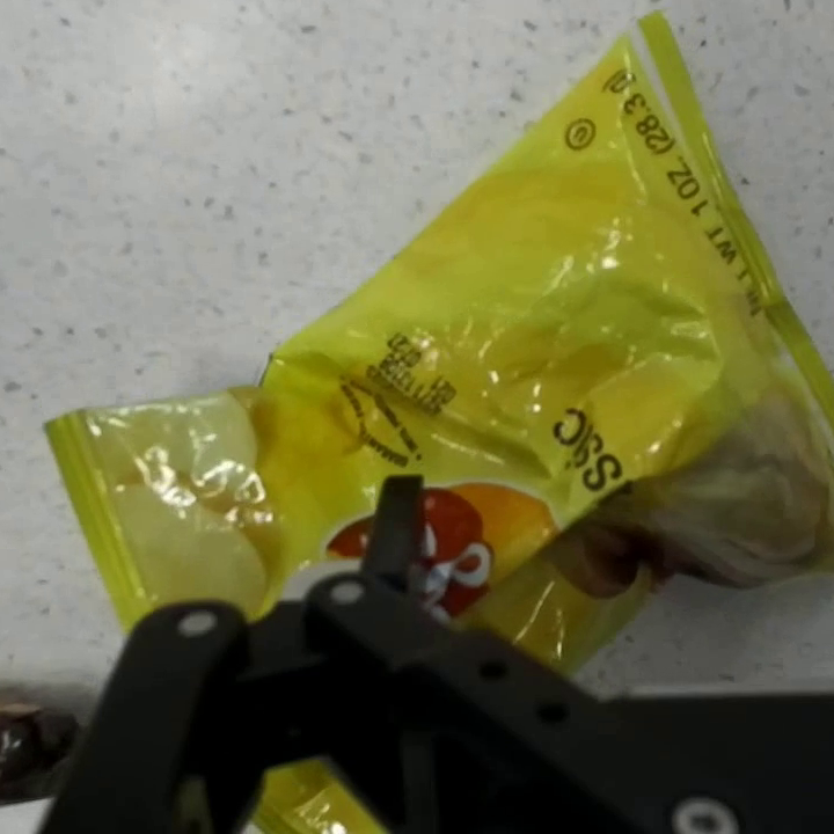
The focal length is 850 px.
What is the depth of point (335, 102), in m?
0.172
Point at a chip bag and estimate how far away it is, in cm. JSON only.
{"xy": [565, 363], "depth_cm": 15.8}
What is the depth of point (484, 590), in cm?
15.5
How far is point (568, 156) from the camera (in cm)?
16.7
